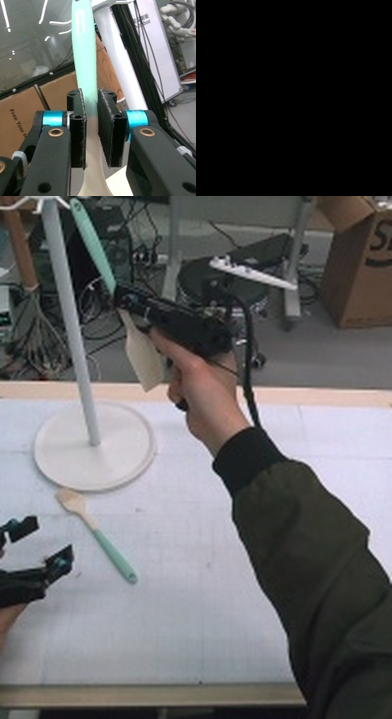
> is the pole at column 121, row 61 nearer to camera compared to the surface at column 179, row 79
(Y/N)
Y
> How far is the surface at column 193, row 46 from where the picture was taken? (in cm)
263
> What is the distance between the camera and the surface at column 19, row 47? (in cm)
236
> Is the surface at column 176, row 72 in front of the surface at column 144, row 60, as seen from the camera? (Y/N)
N
> Compute the depth of the surface at column 44, row 60 in camera coordinates. (in cm)
253
